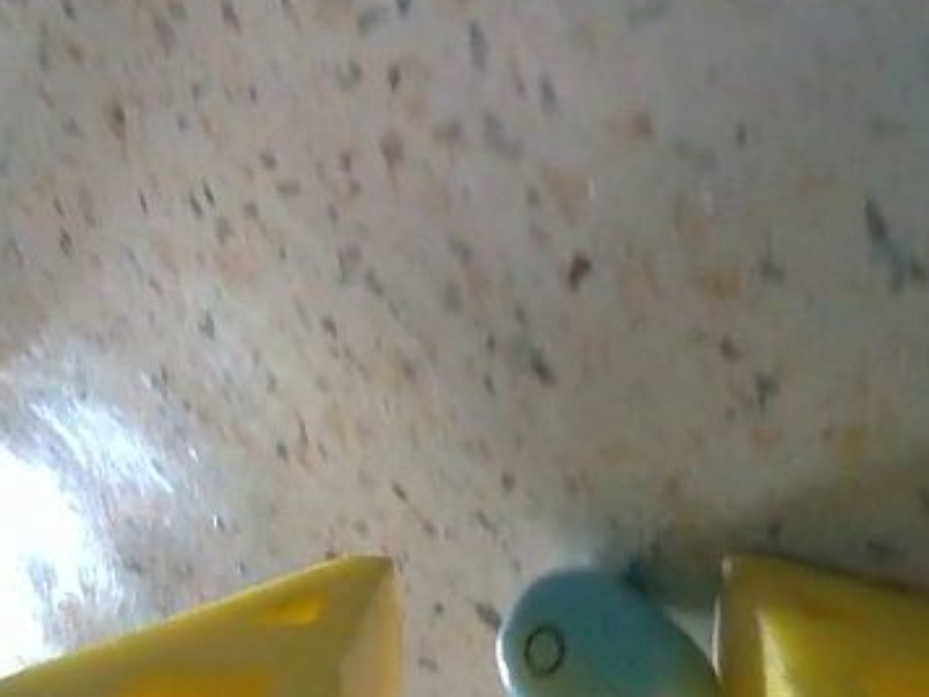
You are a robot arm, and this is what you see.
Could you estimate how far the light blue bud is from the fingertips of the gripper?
0.8cm

